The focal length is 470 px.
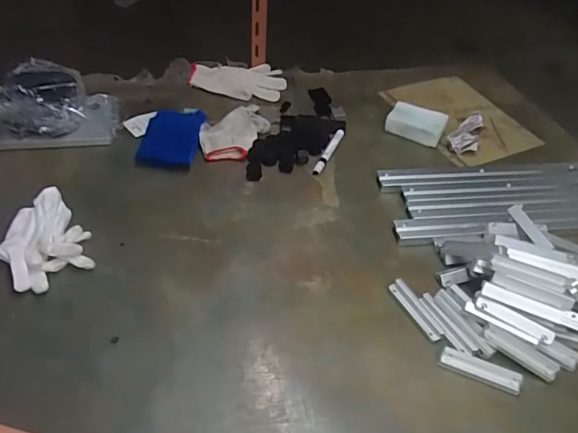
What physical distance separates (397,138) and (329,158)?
0.164m

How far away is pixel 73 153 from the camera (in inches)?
33.13

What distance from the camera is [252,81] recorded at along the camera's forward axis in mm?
1058

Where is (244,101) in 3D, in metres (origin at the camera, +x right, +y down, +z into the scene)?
(-0.097, -0.251, 1.017)

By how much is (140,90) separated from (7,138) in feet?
1.005

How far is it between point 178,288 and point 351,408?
0.945 ft

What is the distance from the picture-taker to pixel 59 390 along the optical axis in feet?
1.810

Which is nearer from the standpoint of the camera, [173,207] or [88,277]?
[88,277]

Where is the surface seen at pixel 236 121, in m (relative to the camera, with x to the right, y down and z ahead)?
(-0.102, -0.186, 0.912)

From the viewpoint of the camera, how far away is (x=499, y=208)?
0.813 m

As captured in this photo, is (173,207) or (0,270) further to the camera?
(173,207)

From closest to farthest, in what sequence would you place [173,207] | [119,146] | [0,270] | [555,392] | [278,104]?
[555,392] → [0,270] → [173,207] → [119,146] → [278,104]

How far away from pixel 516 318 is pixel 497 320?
0.92 inches

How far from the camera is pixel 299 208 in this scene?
80.6cm

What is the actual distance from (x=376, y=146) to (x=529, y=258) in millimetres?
399

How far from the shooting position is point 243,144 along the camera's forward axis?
0.899 metres

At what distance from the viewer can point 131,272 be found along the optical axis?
0.684m

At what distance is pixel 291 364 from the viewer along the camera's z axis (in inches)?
23.41

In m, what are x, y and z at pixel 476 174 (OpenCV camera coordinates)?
(0.346, -0.078, 0.865)

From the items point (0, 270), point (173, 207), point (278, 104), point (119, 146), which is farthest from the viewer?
point (278, 104)

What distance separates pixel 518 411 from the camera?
0.575 metres

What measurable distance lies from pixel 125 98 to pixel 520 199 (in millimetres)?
832

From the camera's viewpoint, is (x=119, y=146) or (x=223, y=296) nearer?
(x=223, y=296)
